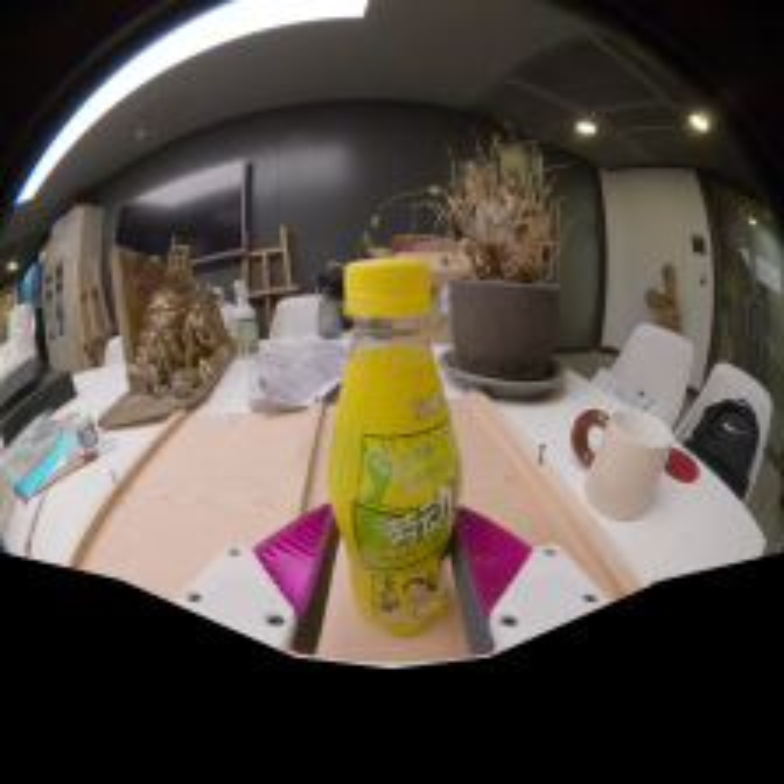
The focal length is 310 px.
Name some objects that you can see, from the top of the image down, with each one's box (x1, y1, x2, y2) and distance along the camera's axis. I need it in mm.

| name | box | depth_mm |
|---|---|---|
| potted dried plant | [416, 133, 567, 382] | 529 |
| black television | [116, 161, 248, 266] | 1871 |
| wooden easel | [242, 224, 298, 329] | 2246 |
| bronze sculpture | [98, 238, 234, 430] | 570 |
| clear spray bottle | [234, 280, 259, 357] | 782 |
| white chair | [270, 294, 318, 340] | 1737 |
| crumpled white paper | [248, 336, 350, 410] | 675 |
| beige ceramic mug | [570, 410, 672, 522] | 227 |

